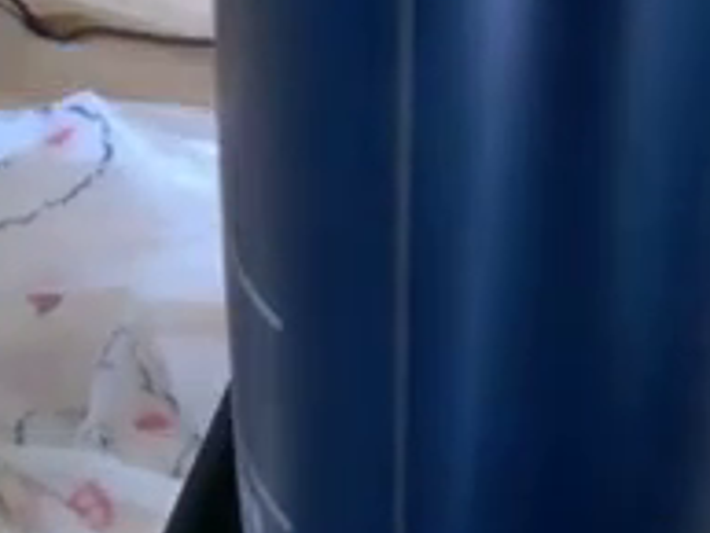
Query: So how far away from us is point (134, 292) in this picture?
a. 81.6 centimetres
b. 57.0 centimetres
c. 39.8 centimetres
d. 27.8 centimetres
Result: c.
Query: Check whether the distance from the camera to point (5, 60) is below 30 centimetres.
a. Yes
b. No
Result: b.
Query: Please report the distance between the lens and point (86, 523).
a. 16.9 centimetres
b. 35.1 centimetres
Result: b.
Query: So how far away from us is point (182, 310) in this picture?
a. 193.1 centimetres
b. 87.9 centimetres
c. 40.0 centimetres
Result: c.
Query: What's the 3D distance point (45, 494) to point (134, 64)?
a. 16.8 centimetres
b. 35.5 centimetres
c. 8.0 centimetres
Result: b.
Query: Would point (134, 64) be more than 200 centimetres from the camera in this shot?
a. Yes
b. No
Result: b.
